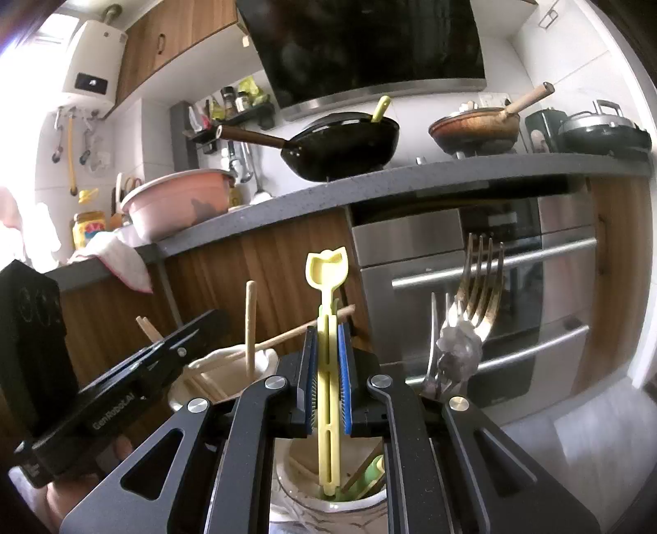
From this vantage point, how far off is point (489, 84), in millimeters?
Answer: 727 millimeters
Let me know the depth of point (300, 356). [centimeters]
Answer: 9.8 centimeters
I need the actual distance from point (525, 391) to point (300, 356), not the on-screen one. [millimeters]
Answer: 690 millimeters
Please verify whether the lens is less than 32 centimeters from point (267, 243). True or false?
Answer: False
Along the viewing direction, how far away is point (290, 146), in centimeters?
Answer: 57.6 centimeters
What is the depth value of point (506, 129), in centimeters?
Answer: 49.1 centimeters
